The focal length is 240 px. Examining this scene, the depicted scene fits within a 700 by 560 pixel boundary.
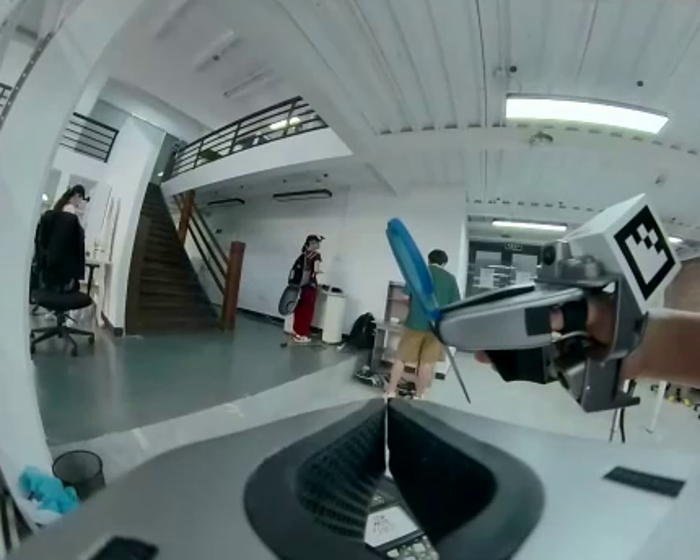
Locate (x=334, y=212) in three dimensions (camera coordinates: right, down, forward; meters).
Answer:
(-0.280, -1.168, 4.185)

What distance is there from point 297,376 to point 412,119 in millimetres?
2714

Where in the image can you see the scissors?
[409,272]

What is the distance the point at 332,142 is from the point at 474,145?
161.7 cm

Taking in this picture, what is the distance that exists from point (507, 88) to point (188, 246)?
5533mm

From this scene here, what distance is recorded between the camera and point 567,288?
0.145 metres

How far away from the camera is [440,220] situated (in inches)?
132.29

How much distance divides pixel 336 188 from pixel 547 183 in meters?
3.355

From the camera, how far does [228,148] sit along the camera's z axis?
4.374m

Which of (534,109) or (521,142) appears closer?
(534,109)

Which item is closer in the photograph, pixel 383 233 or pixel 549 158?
pixel 549 158

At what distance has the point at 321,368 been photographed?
2431mm

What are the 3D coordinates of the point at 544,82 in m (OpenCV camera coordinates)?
(1.425, -1.536, 1.203)

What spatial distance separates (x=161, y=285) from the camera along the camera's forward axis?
3130 millimetres

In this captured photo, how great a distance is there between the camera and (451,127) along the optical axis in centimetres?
212.4

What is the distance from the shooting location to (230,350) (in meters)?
2.524

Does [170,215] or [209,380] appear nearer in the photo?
[209,380]

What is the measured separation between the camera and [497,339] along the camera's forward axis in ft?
0.505
